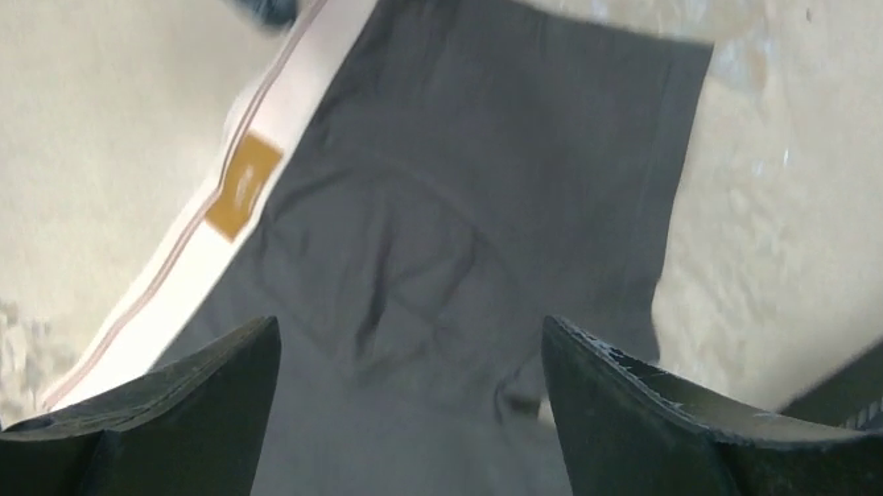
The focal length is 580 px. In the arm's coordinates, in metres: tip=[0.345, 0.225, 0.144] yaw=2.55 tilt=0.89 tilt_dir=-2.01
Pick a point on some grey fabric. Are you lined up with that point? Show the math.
Grey fabric: pixel (466, 213)
Where the gripper would land if lowered straight down: (461, 297)
Offset right in the image ≈ 0.004 m
Offset up in the image ≈ 0.041 m
Image right, in the arm's axes = (cos(yaw), sin(yaw)) = (cos(2.55), sin(2.55)) = (-0.830, 0.558)
Image up, in the arm's axes = (-sin(yaw), cos(yaw)) = (-0.558, -0.830)
Move = offset right × image right + offset up × image up = 0.004 × (-0.830, 0.558) + 0.041 × (-0.558, -0.830) = (-0.026, -0.032) m
New position = tip + move = (0.345, 0.225) + (-0.026, -0.032) = (0.319, 0.193) m
Length of the move = √((-0.026)² + (-0.032)²) = 0.041 m
Lined up (within 0.02 m)? 0.041 ≥ 0.02, so no
